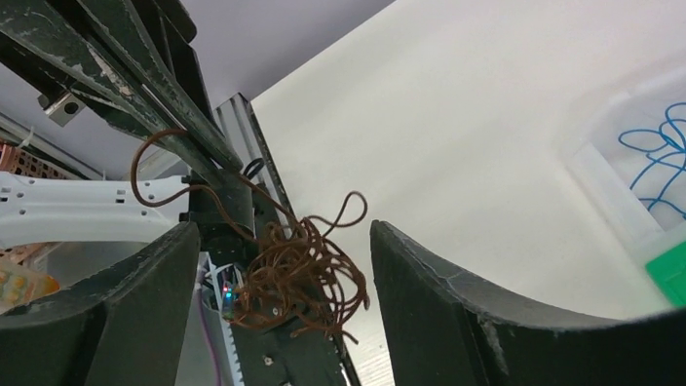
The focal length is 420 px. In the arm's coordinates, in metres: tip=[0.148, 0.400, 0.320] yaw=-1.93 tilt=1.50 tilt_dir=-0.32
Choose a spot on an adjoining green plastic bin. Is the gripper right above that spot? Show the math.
Adjoining green plastic bin: pixel (674, 269)
Spot straight below the gripper: (452, 371)
Offset right in the picture ≈ 0.172 m
Offset up in the picture ≈ 0.045 m
Picture right, in the arm's axes = (cos(yaw), sin(yaw)) = (cos(-1.93), sin(-1.93)) = (-0.352, -0.936)
Picture up, in the arm's axes = (-sin(yaw), cos(yaw)) = (0.936, -0.352)
Move = offset right · picture right + offset up · picture up = 0.172 · (-0.352, -0.936) + 0.045 · (0.936, -0.352) = (-0.018, -0.177) m
Goal = tip + move = (0.148, 0.400) + (-0.018, -0.177) = (0.130, 0.223) m
Length of the move = √((-0.018)² + (-0.177)²) = 0.178 m
Lined up (within 0.02 m)? 0.178 ≥ 0.02, so no
